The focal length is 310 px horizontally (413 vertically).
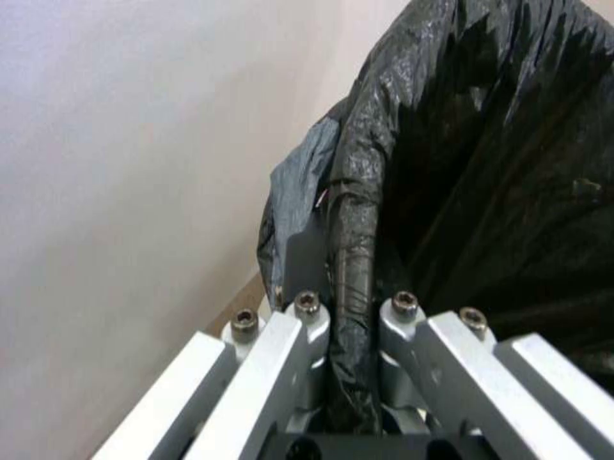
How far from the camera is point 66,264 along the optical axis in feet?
0.983

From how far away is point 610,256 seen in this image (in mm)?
178

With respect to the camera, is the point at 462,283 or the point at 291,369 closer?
the point at 291,369

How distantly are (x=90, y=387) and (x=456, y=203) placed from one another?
0.439 m

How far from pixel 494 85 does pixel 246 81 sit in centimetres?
27.2

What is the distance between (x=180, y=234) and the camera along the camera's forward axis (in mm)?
387

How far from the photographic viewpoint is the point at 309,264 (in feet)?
0.385

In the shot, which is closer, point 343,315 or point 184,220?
point 343,315

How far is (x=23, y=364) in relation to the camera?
31.0cm

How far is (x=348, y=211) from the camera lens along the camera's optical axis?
10.9cm

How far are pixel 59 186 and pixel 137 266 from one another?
0.112 meters

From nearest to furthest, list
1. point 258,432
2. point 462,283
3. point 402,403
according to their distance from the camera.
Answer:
point 258,432
point 402,403
point 462,283

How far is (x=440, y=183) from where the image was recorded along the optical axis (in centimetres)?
17.9

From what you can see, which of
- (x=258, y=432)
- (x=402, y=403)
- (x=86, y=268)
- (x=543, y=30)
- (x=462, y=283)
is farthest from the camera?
(x=86, y=268)

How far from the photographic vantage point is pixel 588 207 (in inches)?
6.90

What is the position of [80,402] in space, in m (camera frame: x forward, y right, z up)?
(0.383, -0.278, -0.161)

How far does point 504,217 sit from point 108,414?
50.1 cm

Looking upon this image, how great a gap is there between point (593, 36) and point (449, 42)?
71mm

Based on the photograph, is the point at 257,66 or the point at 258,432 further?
the point at 257,66

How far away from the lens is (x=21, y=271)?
0.273 metres

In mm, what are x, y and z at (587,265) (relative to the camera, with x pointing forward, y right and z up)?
(185, 168, -17)

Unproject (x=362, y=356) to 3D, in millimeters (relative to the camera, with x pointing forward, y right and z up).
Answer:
(95, 17, -29)

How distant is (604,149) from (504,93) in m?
0.061
